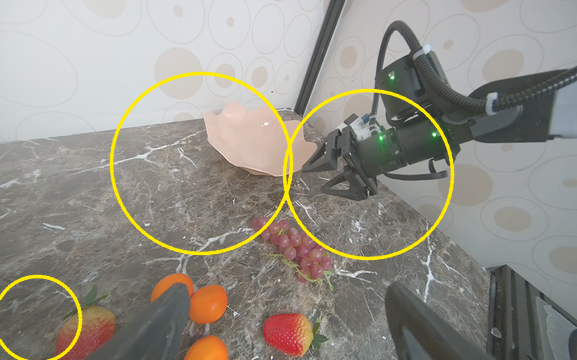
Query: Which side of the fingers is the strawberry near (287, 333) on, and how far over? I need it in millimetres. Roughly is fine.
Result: 3 mm to the right
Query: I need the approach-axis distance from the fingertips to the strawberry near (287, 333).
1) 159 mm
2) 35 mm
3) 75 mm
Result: 3)
